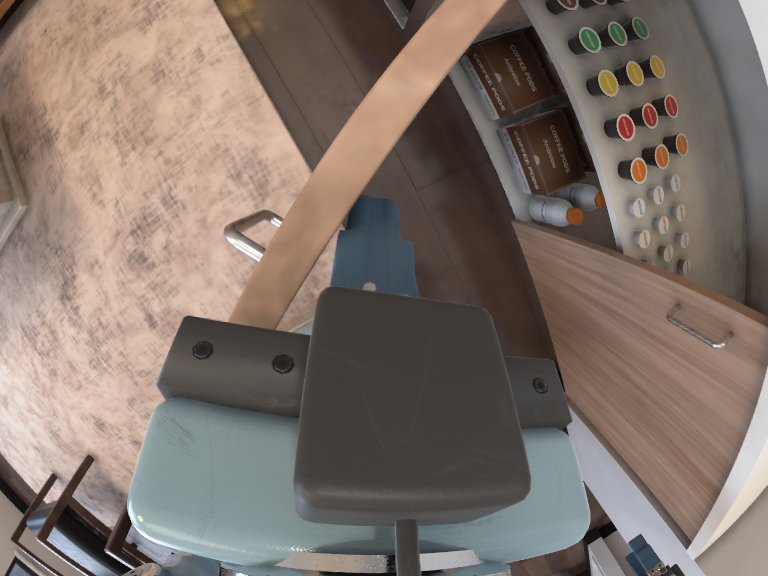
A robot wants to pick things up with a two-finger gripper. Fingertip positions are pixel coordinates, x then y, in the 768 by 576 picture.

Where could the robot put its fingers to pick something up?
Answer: [[609, 109], [616, 147]]

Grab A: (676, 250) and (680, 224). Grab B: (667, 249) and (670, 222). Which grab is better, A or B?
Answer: A

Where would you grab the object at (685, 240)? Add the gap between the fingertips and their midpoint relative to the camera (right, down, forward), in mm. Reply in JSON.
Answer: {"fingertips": [[676, 249], [680, 225]], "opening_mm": 53, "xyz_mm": [623, -107, 534]}

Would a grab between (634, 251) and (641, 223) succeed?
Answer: Yes

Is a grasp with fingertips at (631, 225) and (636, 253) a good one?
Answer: Yes

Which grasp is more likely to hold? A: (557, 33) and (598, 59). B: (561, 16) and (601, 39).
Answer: A

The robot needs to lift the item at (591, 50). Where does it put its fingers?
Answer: [[568, 27], [588, 62]]

